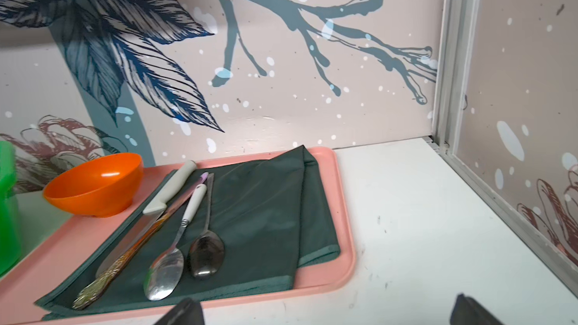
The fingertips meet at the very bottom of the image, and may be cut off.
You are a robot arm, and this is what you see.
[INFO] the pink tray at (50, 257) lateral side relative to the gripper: left
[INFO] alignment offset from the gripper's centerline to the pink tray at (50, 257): left: 13.1 inches, down: 5.9 inches
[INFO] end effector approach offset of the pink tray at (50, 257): 6.6 inches
